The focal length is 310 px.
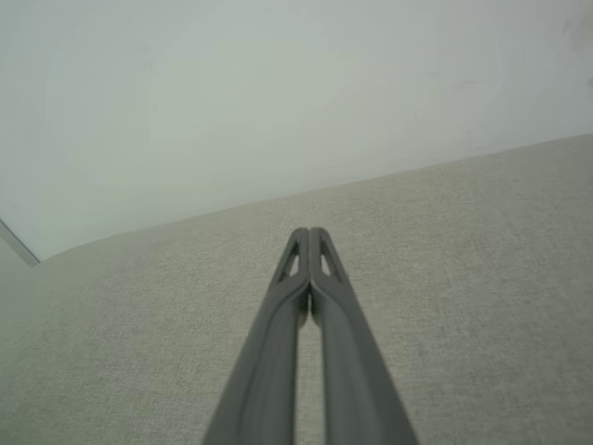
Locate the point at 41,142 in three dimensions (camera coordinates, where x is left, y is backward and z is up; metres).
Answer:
(0.598, -0.702, 0.188)

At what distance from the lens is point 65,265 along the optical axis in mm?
536

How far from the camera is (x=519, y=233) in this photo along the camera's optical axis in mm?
246

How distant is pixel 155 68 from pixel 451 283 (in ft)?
2.014

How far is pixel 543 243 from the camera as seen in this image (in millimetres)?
230

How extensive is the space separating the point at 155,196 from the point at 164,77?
281 millimetres

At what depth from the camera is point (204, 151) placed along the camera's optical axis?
2.104 feet

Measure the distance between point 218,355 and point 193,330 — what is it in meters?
0.046

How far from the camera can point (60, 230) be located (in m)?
0.858

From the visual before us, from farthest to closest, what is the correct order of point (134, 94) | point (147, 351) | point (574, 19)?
1. point (134, 94)
2. point (574, 19)
3. point (147, 351)

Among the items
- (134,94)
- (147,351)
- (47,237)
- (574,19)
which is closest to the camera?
(147,351)

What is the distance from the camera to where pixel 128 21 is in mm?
530

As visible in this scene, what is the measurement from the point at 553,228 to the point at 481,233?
0.055m

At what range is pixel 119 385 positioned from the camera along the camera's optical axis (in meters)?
0.253

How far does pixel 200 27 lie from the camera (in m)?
0.515

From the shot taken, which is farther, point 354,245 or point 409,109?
point 409,109

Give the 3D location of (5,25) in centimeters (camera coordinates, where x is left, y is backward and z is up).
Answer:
(57.6, -57.0, 38.9)

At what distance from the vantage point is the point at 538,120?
1.631ft

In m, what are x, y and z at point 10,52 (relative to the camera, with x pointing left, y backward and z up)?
(0.589, -0.599, 0.349)

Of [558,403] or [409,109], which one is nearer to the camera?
[558,403]

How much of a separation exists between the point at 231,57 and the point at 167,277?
1.305 feet

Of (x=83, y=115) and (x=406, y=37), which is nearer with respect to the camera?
(x=406, y=37)

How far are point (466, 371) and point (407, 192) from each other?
0.231 m
